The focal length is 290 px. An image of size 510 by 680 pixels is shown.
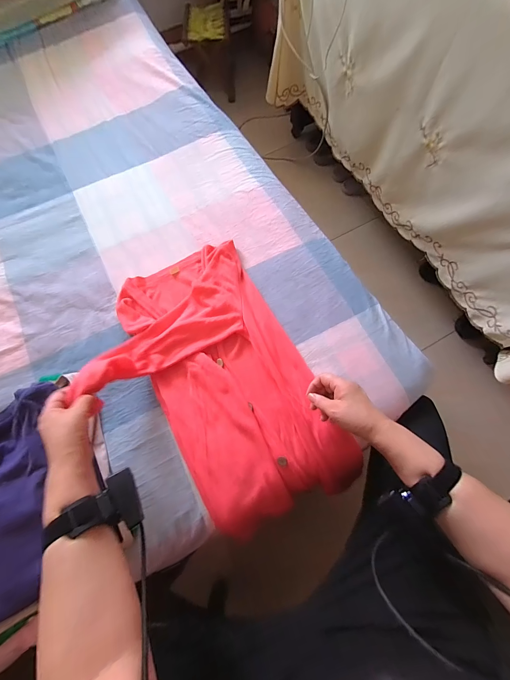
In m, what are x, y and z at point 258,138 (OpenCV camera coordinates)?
(0.021, -1.135, 1.610)

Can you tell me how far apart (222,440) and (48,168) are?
0.822 metres

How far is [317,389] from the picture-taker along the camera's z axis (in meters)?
0.472

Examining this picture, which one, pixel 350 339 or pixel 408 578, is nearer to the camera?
pixel 408 578

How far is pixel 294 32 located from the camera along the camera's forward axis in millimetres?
1068

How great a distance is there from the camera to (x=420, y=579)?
40.1 centimetres

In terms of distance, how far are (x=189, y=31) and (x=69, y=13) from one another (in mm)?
618

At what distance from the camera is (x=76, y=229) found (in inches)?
26.92

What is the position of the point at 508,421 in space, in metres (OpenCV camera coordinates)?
(1.001, 0.322, 1.131)

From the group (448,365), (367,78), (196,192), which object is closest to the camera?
(196,192)

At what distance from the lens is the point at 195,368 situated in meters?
0.541

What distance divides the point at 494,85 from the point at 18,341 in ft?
3.839

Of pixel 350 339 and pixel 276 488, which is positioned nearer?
pixel 276 488

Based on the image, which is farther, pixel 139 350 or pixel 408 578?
pixel 139 350

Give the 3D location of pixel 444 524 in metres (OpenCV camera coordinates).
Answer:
(0.236, 0.230, 0.357)

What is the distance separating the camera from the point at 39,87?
82.8 cm

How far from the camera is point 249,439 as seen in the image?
0.500 meters

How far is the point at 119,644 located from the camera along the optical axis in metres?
0.269

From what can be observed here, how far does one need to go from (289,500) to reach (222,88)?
1.979 meters

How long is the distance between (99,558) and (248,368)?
0.331m

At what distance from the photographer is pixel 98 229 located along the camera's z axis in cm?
68.0

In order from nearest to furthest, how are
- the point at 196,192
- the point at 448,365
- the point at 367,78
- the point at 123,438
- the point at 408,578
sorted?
the point at 408,578, the point at 123,438, the point at 196,192, the point at 367,78, the point at 448,365

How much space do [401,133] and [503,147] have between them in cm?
30.4
